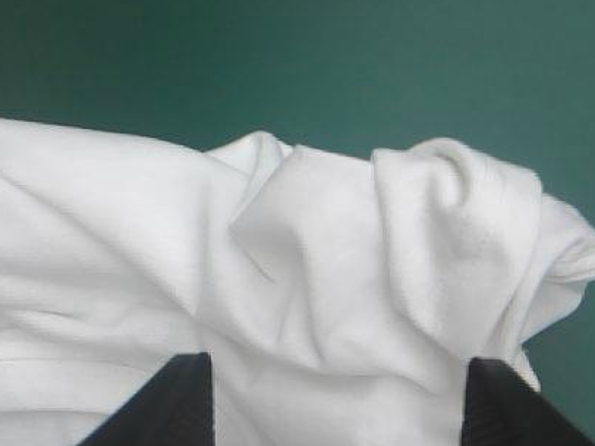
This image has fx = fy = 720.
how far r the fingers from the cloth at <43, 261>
About 6.9 in
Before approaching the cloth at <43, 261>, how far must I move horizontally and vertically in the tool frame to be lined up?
Left by 4.1 in, then down by 1.4 in
